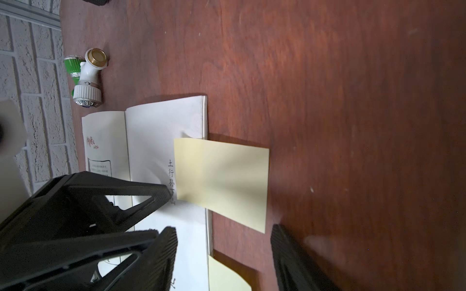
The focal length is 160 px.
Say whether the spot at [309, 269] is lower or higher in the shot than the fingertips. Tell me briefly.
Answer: In the shot, the spot at [309, 269] appears lower than the fingertips.
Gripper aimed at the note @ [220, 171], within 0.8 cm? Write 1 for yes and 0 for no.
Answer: 0
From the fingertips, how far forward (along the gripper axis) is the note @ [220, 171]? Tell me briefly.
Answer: 3.6 cm from the fingertips.
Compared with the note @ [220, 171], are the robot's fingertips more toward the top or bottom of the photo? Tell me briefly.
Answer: The robot's fingertips are closer to the bottom edge than the note @ [220, 171].
